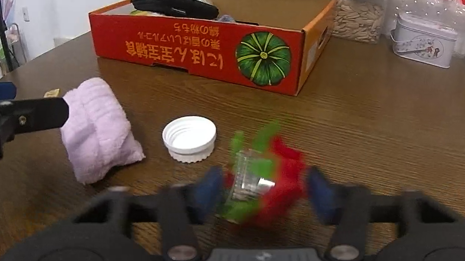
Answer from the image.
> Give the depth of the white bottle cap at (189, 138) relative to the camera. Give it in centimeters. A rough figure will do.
20cm
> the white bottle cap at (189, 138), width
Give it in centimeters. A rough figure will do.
4cm
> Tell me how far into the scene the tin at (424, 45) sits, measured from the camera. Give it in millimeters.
379mm
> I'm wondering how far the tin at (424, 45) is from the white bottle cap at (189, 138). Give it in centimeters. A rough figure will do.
38cm
